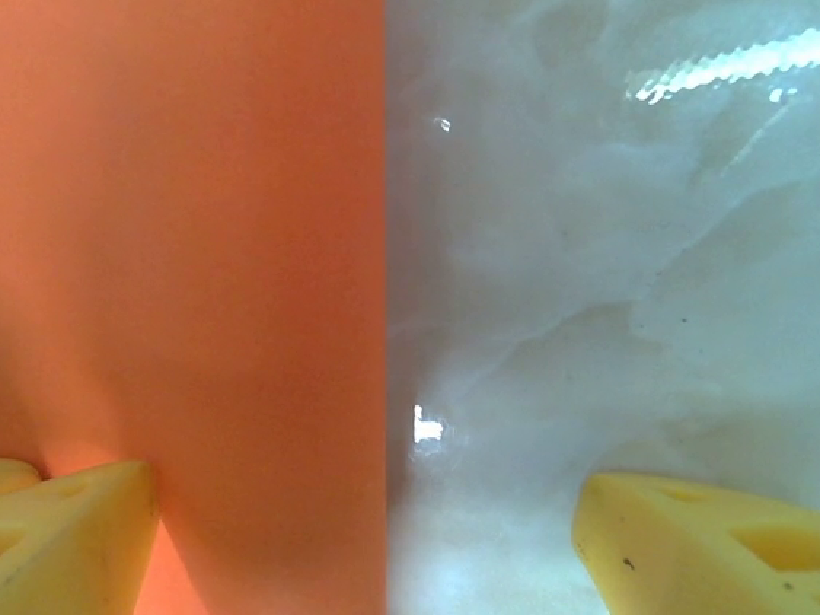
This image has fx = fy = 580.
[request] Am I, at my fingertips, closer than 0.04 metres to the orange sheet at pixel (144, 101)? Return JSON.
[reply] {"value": false}
